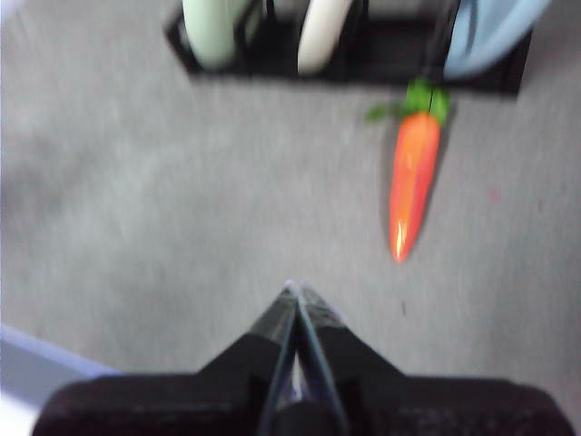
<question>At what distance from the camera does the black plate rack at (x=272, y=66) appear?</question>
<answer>493 millimetres.</answer>
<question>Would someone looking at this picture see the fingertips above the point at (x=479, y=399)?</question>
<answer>Yes.</answer>
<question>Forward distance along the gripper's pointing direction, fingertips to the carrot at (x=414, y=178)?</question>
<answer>233 millimetres.</answer>
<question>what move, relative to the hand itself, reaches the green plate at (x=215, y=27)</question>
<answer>85 millimetres left, 101 millimetres up, 357 millimetres forward.</answer>
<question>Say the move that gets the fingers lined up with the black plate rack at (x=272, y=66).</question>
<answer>29 millimetres left, 62 millimetres up.</answer>
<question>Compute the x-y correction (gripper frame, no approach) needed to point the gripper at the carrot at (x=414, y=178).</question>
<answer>103 millimetres right, 27 millimetres down.</answer>
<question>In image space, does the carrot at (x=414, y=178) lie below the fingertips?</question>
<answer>No.</answer>
